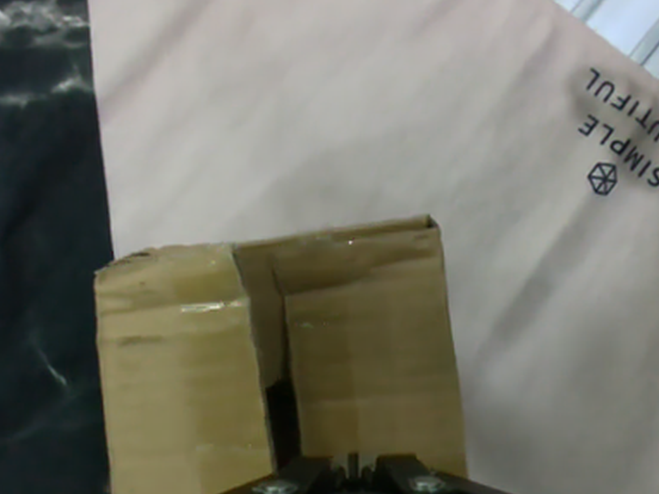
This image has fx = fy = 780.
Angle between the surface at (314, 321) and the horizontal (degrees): 4 deg
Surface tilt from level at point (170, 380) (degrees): 26 deg
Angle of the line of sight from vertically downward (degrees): 6 deg
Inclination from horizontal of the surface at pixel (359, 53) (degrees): 0 deg
